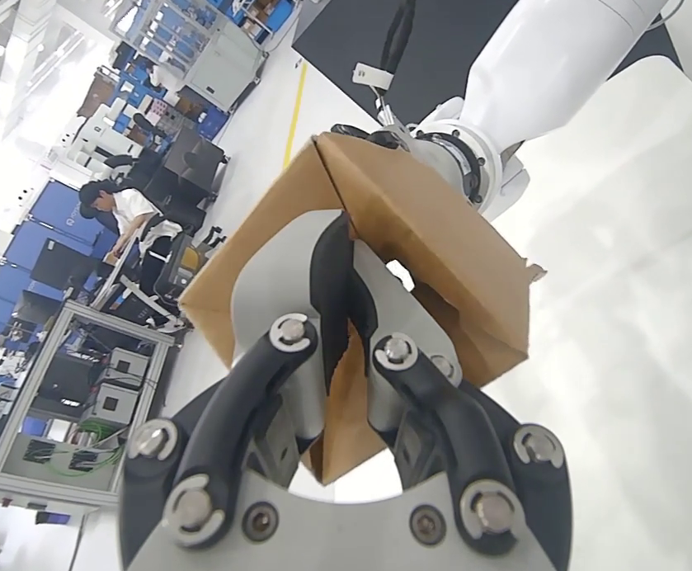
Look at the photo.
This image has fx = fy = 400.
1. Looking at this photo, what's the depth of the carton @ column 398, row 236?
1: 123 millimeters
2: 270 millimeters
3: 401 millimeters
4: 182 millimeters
1: 123 millimeters
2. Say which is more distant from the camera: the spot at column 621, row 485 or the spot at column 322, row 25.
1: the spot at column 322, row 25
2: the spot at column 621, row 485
1: the spot at column 322, row 25
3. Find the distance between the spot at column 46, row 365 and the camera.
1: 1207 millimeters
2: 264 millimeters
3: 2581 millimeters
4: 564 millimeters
3: 2581 millimeters
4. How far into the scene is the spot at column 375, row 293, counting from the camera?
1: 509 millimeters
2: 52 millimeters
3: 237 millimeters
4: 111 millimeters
4: 111 millimeters
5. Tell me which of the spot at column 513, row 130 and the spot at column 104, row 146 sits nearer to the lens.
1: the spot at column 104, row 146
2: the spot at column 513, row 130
2: the spot at column 513, row 130
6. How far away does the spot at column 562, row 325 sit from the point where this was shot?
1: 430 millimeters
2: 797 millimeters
1: 430 millimeters
